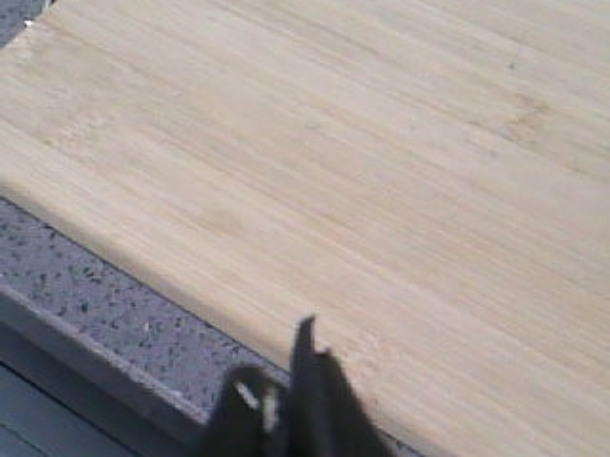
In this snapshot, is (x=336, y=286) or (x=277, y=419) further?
(x=336, y=286)

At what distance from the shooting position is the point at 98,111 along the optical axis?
0.342m

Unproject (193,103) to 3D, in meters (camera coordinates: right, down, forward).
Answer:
(-0.041, -0.046, 0.343)

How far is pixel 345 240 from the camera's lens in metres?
0.310

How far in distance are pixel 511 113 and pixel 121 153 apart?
0.140 m

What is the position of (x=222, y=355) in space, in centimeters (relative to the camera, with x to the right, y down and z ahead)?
(-2.7, 4.1, 30.5)

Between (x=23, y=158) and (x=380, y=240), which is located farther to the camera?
(x=23, y=158)

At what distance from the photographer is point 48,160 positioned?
330 millimetres

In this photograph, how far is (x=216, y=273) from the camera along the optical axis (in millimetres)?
305

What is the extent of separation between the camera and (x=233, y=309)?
299mm

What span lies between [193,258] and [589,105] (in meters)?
0.151

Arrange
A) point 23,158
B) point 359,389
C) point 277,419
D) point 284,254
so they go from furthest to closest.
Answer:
point 23,158
point 284,254
point 359,389
point 277,419

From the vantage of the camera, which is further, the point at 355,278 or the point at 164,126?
the point at 164,126

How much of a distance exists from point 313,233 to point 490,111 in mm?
82

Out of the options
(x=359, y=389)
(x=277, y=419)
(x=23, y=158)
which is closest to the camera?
(x=277, y=419)

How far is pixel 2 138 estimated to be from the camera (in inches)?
13.25

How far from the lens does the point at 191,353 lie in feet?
1.002

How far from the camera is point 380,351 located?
0.289 metres

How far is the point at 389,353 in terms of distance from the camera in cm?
28.9

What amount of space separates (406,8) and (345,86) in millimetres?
47

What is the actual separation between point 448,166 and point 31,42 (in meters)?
0.168

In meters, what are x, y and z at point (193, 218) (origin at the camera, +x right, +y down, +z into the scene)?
(-0.038, -0.004, 0.316)

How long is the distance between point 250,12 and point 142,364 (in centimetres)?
14.8
